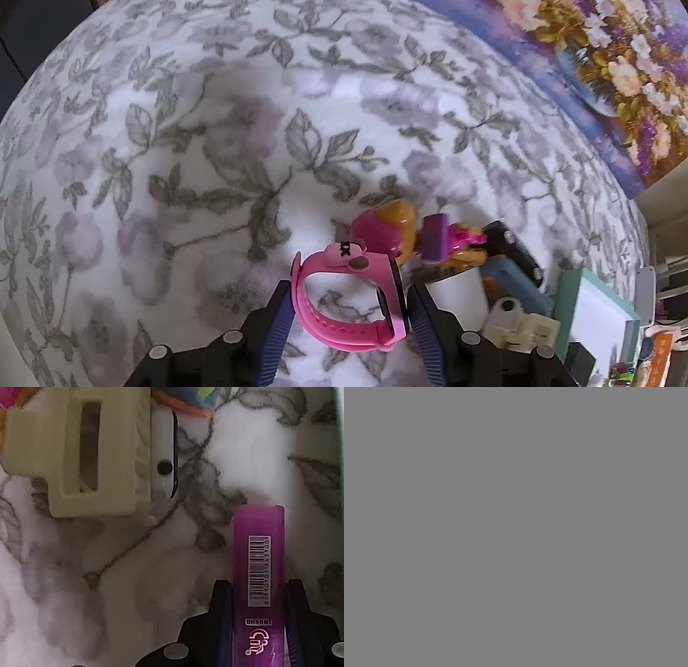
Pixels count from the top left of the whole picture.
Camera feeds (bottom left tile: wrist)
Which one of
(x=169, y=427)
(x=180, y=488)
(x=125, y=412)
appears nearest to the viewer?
(x=125, y=412)

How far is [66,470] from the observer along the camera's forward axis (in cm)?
10.2

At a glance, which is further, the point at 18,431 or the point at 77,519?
the point at 77,519

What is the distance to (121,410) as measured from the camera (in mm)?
94

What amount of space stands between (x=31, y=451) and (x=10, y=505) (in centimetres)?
9.2

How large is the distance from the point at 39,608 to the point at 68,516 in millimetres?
89

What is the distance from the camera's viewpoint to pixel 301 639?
0.081m

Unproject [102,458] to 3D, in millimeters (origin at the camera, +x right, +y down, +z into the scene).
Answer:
(-21, -20, 95)

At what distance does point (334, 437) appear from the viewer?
126 mm

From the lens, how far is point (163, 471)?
0.394 feet

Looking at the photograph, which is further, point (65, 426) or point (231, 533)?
point (231, 533)

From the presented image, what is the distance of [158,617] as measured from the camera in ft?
0.468

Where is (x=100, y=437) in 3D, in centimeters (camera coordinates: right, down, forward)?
(-2.3, -2.7, 9.6)

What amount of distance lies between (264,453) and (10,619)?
6.59 inches

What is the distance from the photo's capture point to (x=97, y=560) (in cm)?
15.5

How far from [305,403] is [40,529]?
5.93 inches

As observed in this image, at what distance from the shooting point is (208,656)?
79 mm
